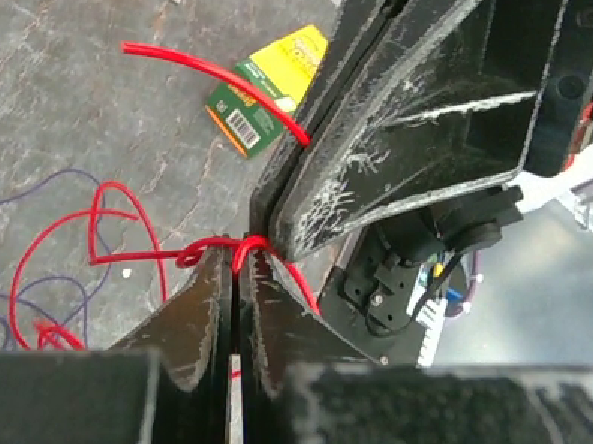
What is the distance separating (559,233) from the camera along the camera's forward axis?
0.787 m

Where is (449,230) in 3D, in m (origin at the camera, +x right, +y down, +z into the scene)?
(0.130, 0.007, 0.517)

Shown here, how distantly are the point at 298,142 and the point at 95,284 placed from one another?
13.25 inches

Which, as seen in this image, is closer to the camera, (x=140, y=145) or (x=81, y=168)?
(x=81, y=168)

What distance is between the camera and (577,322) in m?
0.729

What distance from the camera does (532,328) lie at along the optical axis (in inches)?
26.70

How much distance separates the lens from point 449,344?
1.964 feet

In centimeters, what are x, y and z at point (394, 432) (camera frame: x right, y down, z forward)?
(0.6, 1.3, 3.9)

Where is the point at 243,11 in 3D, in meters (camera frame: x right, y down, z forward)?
(-0.059, -0.233, 0.628)

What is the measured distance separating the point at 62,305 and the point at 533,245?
0.567m

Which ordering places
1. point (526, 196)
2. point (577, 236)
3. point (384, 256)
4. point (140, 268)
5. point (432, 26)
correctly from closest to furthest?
point (432, 26) < point (140, 268) < point (526, 196) < point (384, 256) < point (577, 236)

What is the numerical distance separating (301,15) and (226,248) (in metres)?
0.601

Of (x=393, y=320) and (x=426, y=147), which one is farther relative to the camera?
(x=393, y=320)

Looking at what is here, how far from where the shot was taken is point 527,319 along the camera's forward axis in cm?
68.0

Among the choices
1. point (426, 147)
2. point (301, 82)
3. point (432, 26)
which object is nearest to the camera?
point (432, 26)

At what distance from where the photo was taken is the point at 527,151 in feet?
0.534

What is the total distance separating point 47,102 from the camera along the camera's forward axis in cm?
45.4

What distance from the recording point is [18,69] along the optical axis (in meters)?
0.451

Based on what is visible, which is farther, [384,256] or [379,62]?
[384,256]

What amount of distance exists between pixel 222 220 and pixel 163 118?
10.6cm

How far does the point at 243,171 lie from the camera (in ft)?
1.775

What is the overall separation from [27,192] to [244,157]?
20.2 cm

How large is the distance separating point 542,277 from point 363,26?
667mm
